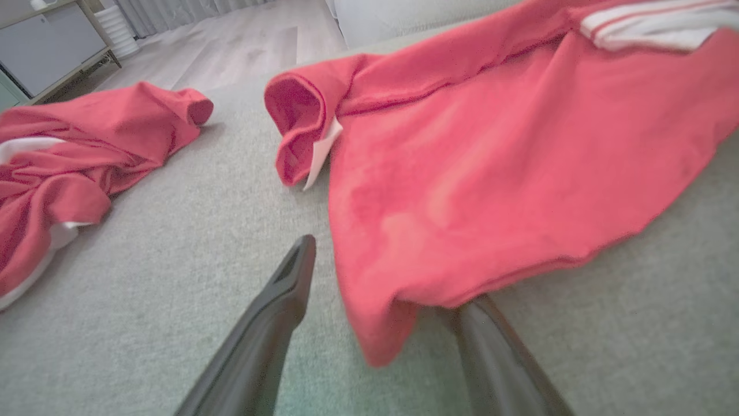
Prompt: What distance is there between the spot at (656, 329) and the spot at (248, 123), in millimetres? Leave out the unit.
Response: 267

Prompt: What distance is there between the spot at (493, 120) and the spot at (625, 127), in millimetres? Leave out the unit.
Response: 64

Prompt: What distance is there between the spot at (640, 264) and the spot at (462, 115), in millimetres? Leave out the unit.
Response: 113

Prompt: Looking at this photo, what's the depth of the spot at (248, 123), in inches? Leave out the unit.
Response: 8.9

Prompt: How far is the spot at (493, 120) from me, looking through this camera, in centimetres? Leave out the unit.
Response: 16.0

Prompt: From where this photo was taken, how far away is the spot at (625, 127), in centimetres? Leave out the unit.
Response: 13.8

